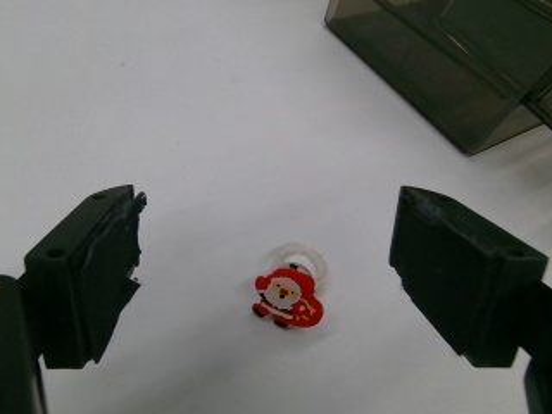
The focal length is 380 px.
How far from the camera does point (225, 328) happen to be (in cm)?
13.2

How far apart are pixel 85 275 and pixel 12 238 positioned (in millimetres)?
93

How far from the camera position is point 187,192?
0.162 m

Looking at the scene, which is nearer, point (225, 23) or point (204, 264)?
point (204, 264)

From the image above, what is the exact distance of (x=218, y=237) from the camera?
0.499ft

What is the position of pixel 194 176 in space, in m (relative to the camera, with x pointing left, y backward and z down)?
(0.037, -0.168, -0.014)

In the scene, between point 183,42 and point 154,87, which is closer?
point 154,87

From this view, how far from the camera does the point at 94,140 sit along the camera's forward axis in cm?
16.9

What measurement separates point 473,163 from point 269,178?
0.110 meters

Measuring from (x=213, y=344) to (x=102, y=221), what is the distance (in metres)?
0.068

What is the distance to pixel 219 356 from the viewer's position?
0.126 metres

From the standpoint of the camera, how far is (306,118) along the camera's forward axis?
0.202 m

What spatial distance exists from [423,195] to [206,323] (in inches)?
3.28

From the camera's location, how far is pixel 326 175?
0.182 metres

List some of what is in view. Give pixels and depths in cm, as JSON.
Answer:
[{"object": "white counter", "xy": [135, 104], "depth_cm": 18.7}]

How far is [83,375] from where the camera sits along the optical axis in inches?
4.52

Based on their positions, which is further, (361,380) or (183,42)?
(183,42)

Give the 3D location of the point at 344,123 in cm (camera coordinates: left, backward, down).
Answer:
(-3.6, -20.5, -4.5)
